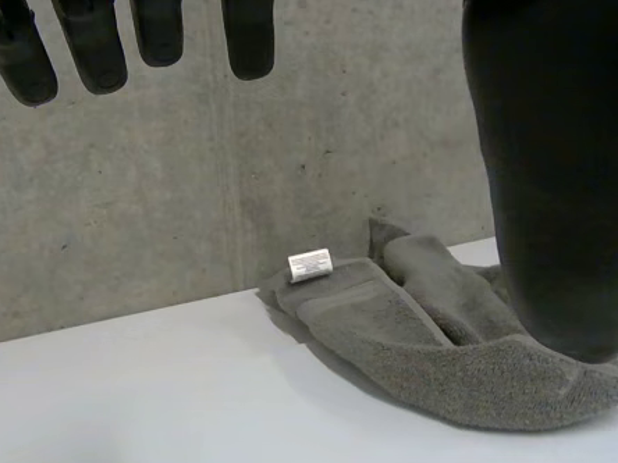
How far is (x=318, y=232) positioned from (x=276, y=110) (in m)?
0.177

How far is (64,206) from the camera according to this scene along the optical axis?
0.602 m

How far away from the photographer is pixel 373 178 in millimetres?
769

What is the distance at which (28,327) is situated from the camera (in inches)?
24.26

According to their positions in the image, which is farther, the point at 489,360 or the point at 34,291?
the point at 34,291

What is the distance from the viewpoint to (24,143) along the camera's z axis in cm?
56.7

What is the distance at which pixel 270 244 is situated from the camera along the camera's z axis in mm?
727

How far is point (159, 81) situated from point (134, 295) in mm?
261

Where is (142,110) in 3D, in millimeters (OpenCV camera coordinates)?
(-191, -139, 614)

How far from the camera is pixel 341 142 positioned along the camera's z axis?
73.4 centimetres

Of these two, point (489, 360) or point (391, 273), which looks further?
point (391, 273)

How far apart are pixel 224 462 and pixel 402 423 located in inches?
5.76

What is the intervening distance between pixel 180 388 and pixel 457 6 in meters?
0.610

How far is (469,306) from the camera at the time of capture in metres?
0.556

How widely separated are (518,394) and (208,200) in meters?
0.411

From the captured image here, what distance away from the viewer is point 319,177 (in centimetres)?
73.3

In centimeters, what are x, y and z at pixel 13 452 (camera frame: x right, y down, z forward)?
(-24.0, 18.0, 42.2)

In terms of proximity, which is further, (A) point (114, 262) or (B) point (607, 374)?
(A) point (114, 262)

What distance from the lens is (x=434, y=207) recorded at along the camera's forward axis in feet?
2.713

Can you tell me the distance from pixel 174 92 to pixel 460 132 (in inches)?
16.46

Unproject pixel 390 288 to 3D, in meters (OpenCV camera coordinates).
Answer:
(0.080, 0.057, 0.550)
